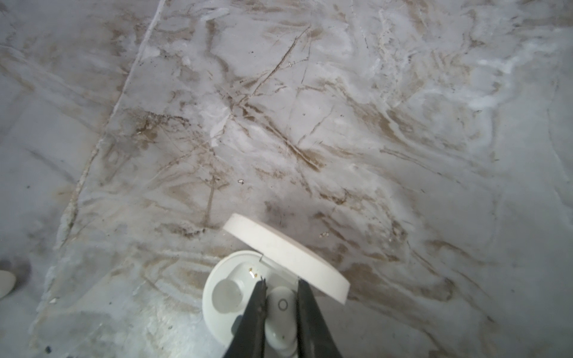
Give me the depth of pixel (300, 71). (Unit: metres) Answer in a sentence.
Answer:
The camera is separated from pixel (300, 71) by 0.173 metres.
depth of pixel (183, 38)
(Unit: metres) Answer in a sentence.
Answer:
From the lens, pixel (183, 38) is about 0.193 metres away.
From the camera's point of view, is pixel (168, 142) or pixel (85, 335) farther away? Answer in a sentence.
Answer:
Of pixel (85, 335) and pixel (168, 142), the one sitting further away is pixel (168, 142).
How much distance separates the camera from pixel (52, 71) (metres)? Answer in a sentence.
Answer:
In this image, the depth of pixel (52, 71) is roughly 0.185 metres.
